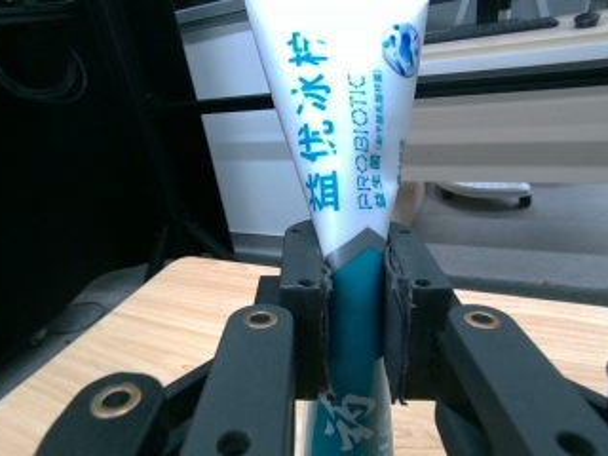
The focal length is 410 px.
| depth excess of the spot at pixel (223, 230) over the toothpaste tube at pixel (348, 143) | 168 centimetres |
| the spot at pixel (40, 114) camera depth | 126 centimetres |
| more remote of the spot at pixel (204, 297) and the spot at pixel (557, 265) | the spot at pixel (557, 265) |
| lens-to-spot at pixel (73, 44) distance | 129 centimetres |
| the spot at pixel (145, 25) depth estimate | 134 centimetres |
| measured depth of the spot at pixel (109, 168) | 148 centimetres |
